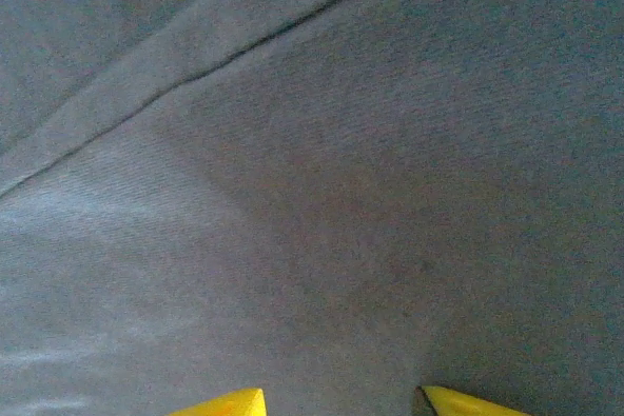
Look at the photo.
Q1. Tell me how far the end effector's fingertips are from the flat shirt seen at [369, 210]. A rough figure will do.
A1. My estimate: 2 inches.

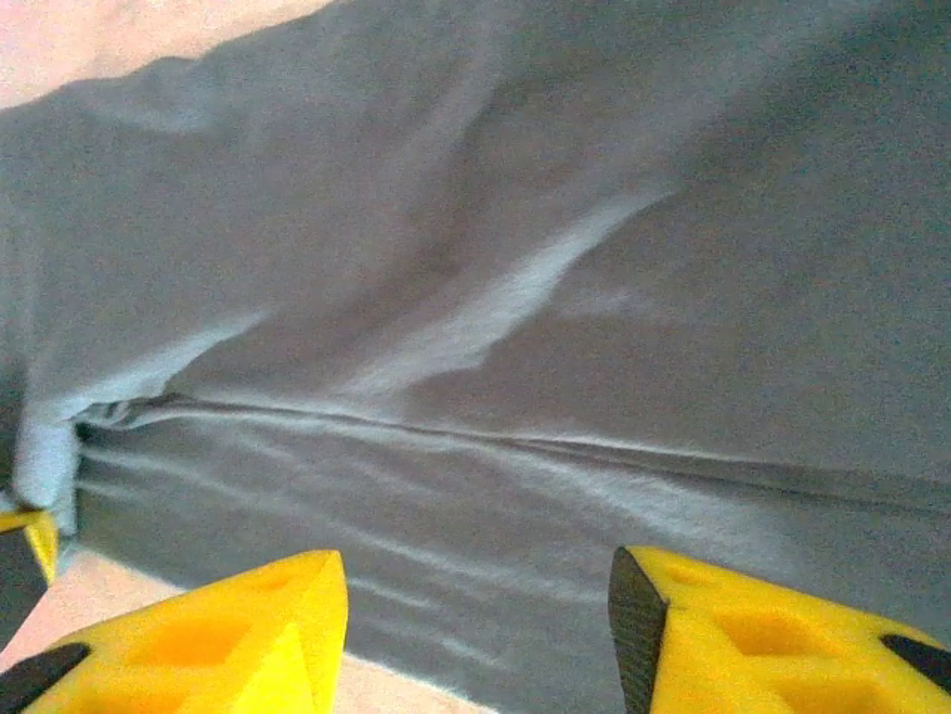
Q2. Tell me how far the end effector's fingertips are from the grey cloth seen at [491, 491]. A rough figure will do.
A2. My estimate: 4 inches.

